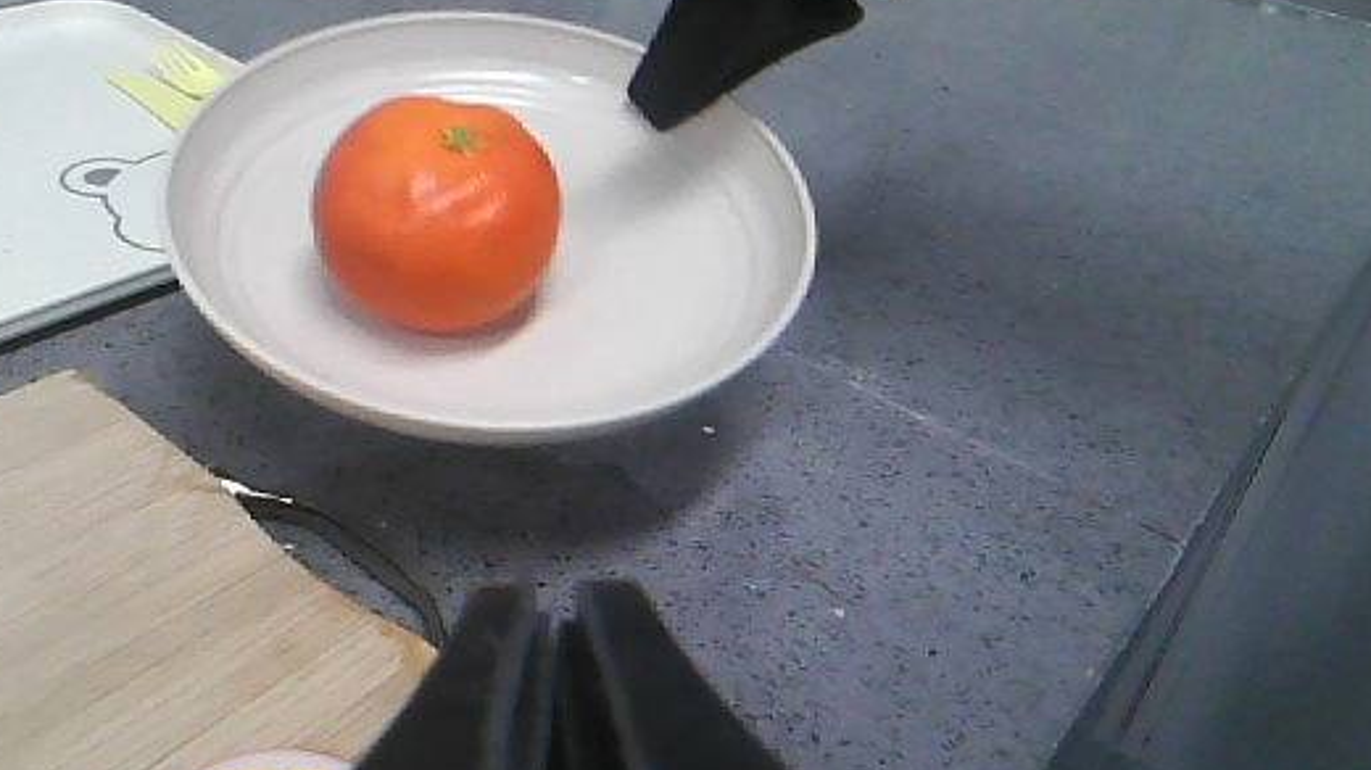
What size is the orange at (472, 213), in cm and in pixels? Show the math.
True size ≈ 7.1 cm
Edge pixels: (315, 213), (560, 213)
Size in pixels = 560 - 315 = 245 px
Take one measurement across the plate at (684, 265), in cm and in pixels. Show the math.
True size ≈ 19.1 cm
Edge pixels: (164, 228), (813, 228)
Size in pixels = 813 - 164 = 649 px
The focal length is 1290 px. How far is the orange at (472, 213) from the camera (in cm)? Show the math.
Depth = focal length * true size / size in pixels = 1290 * 7.1 / 245 = 37.4 cm
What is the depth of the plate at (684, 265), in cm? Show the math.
Depth = focal length * true size / size in pixels = 1290 * 19.1 / 649 = 38.0 cm
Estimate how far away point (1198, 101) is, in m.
0.75
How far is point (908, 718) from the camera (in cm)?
34.5
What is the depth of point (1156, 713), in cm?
124.2
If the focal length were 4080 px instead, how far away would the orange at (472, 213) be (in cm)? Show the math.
Depth = focal length * true size / size in pixels = 4080 * 7.1 / 245 = 118.2 cm
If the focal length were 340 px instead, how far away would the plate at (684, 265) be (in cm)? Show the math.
Depth = focal length * true size / size in pixels = 340 * 19.1 / 649 = 10.0 cm
